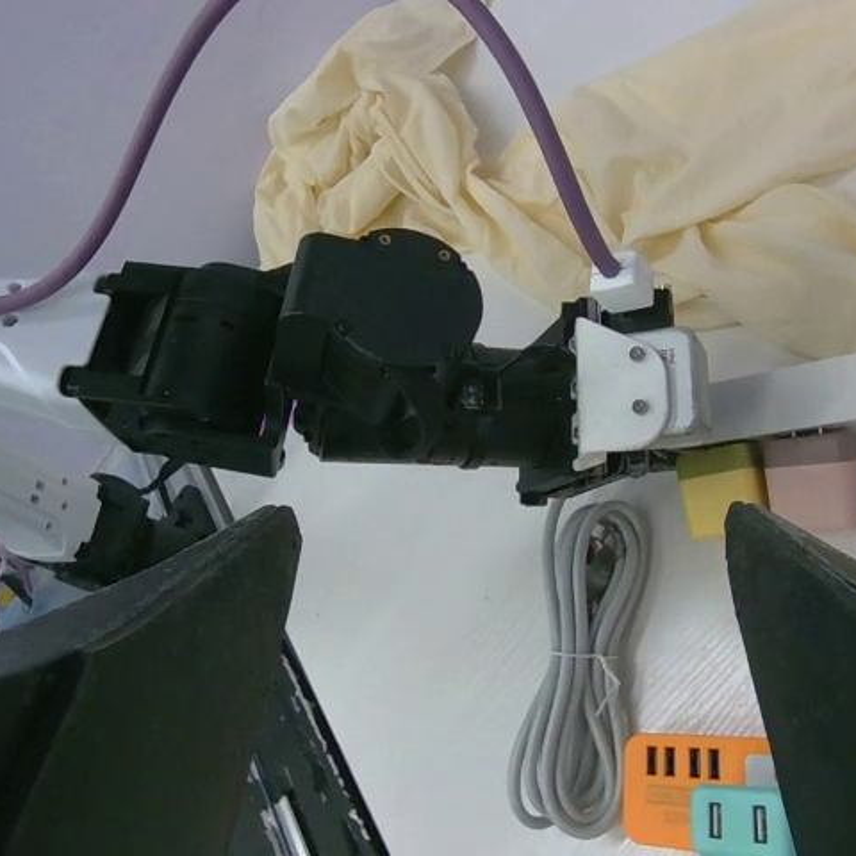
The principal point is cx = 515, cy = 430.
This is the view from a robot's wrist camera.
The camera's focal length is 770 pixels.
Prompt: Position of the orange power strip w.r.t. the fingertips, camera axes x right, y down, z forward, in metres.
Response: (0.075, 0.138, 0.208)

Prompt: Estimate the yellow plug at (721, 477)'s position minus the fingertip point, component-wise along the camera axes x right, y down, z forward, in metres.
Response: (0.105, 0.006, 0.239)

